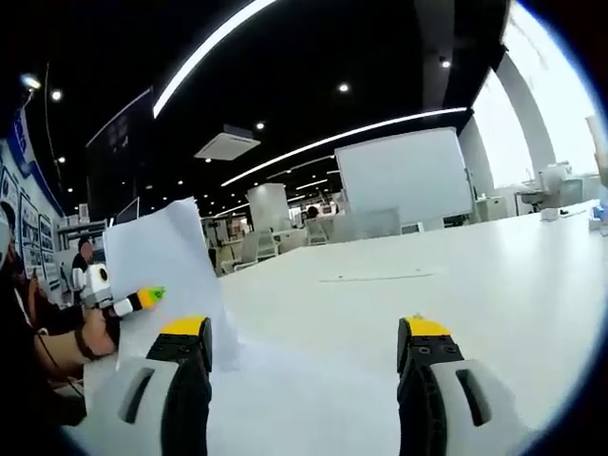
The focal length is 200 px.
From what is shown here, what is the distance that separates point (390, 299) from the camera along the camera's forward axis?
1.050 ft

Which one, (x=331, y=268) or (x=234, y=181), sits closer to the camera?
(x=331, y=268)

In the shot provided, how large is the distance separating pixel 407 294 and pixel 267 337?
0.255 m

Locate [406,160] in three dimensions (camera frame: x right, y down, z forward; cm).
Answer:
(67.2, -46.8, 114.6)

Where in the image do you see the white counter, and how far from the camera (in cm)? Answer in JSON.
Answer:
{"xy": [427, 285], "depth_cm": 32.7}

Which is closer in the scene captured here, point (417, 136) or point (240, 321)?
point (240, 321)

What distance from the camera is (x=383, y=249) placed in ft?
2.407

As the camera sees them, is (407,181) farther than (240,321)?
Yes

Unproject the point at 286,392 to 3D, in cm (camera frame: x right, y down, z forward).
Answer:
(-1.8, 16.5, 15.3)

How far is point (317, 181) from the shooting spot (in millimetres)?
5004

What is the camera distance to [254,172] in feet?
15.823

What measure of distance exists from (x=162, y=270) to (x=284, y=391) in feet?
0.869

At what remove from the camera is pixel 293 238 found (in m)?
3.806

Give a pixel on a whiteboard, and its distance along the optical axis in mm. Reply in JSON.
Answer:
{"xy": [408, 179], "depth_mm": 1159}

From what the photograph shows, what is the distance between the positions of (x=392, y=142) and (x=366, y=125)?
10.051 feet

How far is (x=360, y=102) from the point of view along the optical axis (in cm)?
295.2

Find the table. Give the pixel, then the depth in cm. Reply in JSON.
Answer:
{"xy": [456, 285], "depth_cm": 28.0}

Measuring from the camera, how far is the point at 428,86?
230.2cm

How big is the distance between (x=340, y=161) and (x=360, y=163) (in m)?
0.141

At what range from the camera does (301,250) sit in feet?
3.821
